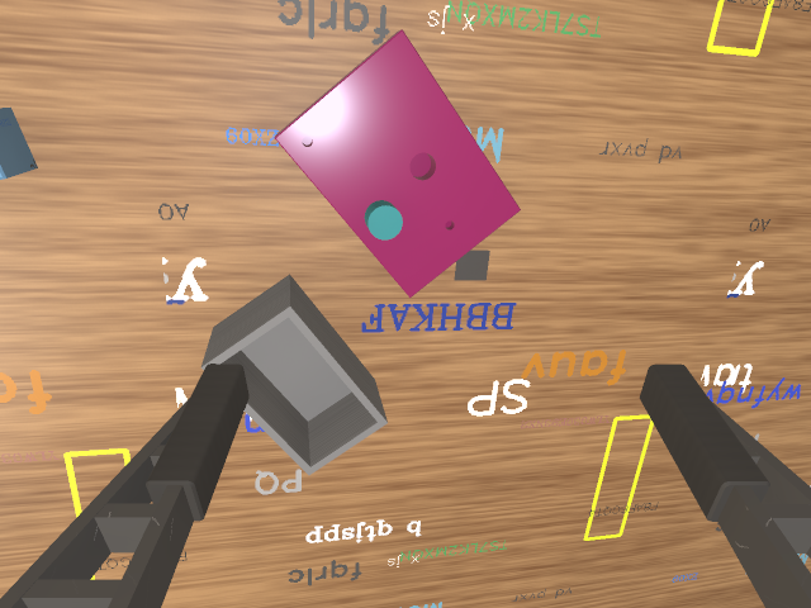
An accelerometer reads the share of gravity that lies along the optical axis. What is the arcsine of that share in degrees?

65

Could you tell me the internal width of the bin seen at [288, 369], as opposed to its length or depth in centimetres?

4

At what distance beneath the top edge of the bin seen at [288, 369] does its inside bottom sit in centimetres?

4

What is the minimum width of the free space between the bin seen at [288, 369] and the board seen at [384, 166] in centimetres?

4

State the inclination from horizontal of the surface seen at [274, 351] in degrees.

0

